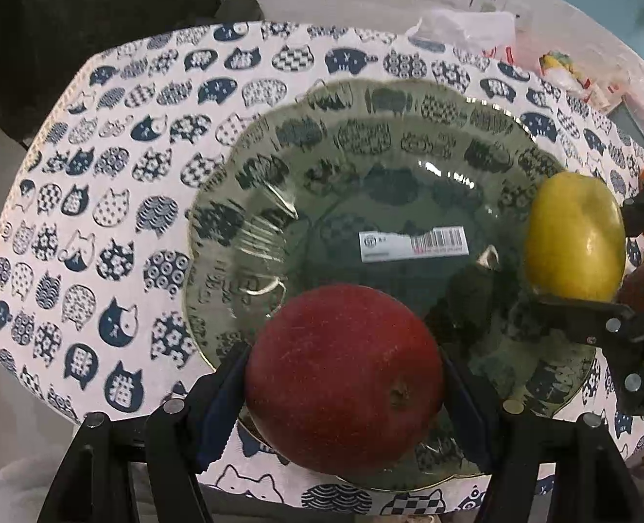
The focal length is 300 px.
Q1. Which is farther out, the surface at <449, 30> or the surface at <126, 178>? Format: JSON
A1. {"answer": "surface at <449, 30>"}

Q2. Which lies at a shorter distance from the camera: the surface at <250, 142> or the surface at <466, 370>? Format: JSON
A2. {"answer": "surface at <466, 370>"}

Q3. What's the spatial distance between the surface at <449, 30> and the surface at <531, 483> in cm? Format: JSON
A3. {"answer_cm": 74.0}

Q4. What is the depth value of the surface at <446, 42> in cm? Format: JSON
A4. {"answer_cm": 48.8}

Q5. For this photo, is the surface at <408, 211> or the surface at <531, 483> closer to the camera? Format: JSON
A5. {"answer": "surface at <531, 483>"}

